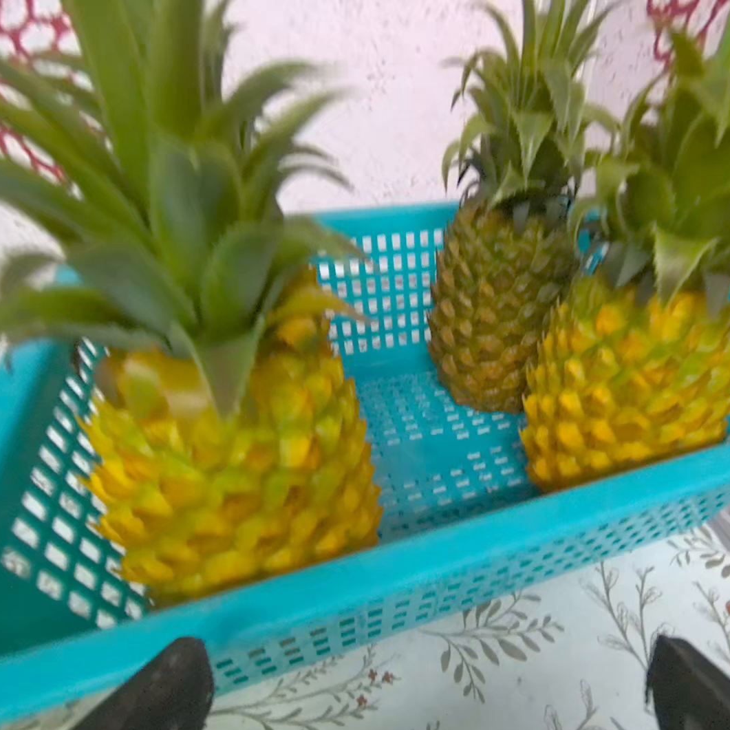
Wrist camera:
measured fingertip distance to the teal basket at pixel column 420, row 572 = 29 millimeters
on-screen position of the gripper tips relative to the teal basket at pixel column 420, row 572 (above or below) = below
